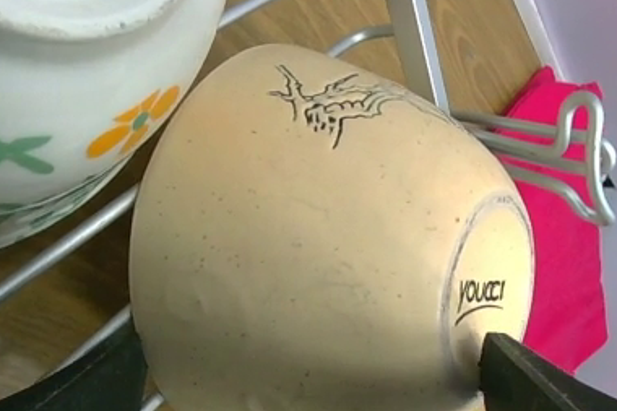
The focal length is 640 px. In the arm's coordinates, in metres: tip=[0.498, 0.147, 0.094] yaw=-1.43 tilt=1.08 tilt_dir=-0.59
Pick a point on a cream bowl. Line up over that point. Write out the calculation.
Cream bowl: pixel (299, 254)
Where the gripper would land: (311, 349)
Offset right in the picture: about -0.013 m
Offset up in the picture: about 0.025 m
Picture right, in the arm's axes = (cos(yaw), sin(yaw)) = (cos(-1.43), sin(-1.43)) = (0.140, -0.990)
Picture up, in the arm's axes = (-sin(yaw), cos(yaw)) = (0.990, 0.140)
Move = offset right * picture right + offset up * picture up = -0.013 * (0.140, -0.990) + 0.025 * (0.990, 0.140) = (0.023, 0.016) m
New position = tip + move = (0.498, 0.147) + (0.023, 0.016) = (0.521, 0.163) m
Distance to move = sqrt(0.023^2 + 0.016^2) = 0.028 m
Lined up before moving (within 0.02 m)? 0.028 >= 0.02, so no
